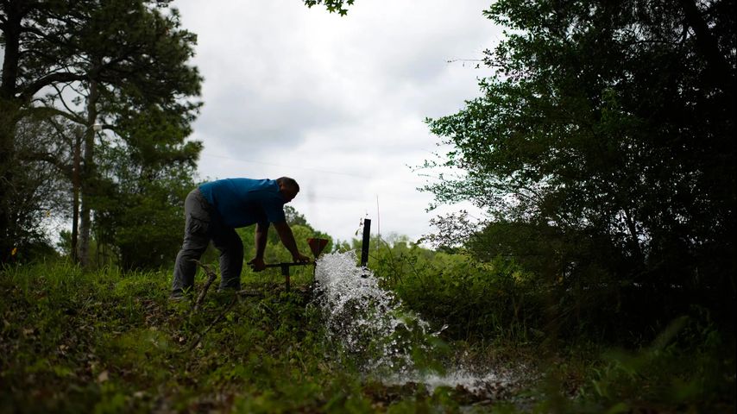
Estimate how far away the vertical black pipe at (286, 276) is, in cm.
647.9
